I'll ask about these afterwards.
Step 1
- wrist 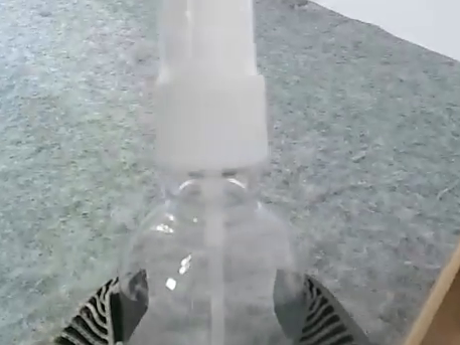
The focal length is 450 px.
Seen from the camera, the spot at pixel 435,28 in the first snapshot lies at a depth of 15.4 inches.
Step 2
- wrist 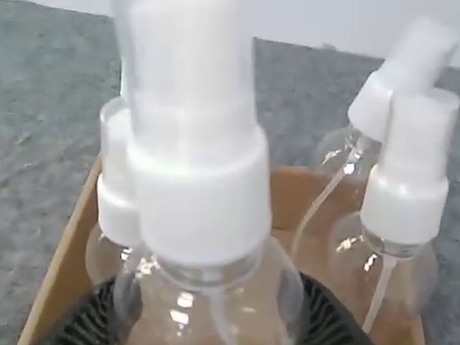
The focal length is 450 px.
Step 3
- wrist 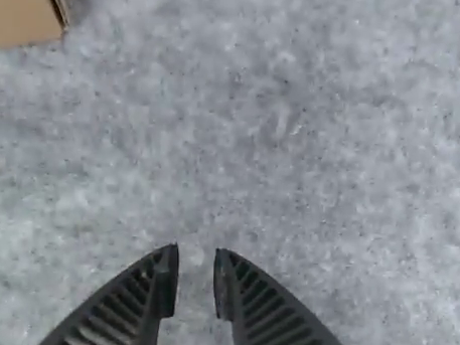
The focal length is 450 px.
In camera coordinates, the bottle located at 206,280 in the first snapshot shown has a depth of 4.0 inches.
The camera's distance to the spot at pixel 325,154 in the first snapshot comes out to 11.9 inches.
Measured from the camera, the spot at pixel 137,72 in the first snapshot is 14.3 inches away.
